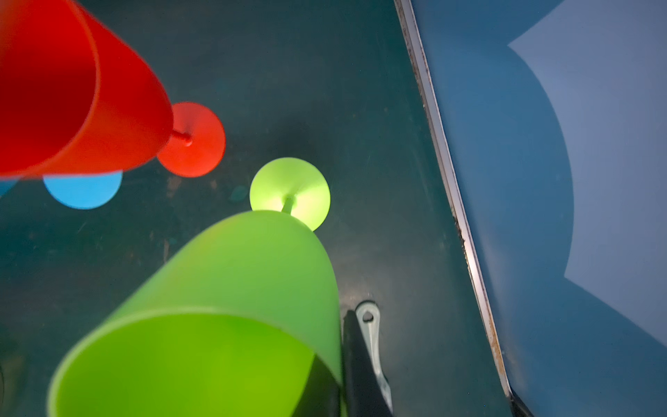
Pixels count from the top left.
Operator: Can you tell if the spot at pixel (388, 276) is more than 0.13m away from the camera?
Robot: yes
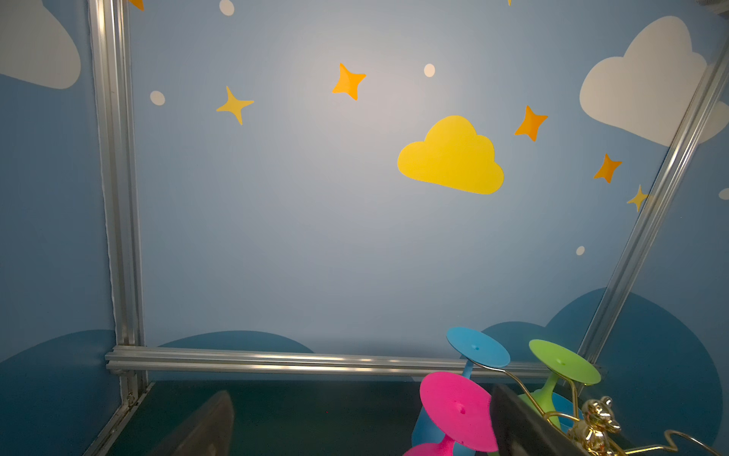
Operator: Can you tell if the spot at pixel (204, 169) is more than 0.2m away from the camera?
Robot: yes
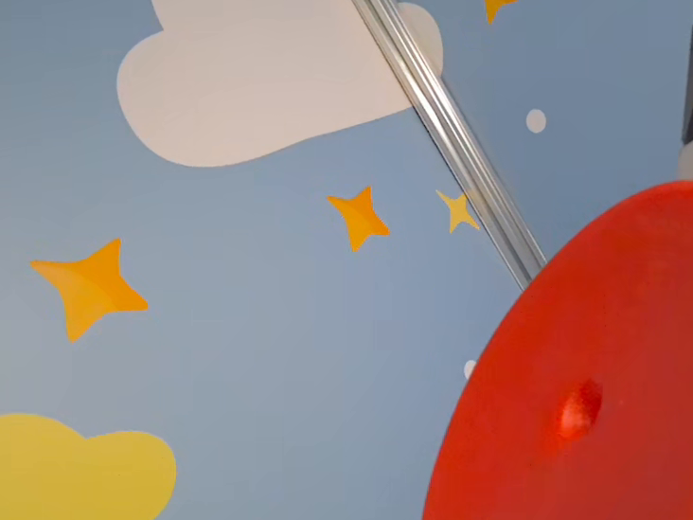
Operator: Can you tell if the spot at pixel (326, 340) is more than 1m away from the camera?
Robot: no
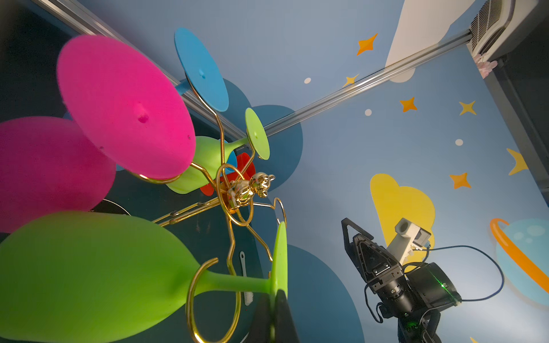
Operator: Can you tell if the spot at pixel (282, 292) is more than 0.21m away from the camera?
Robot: no
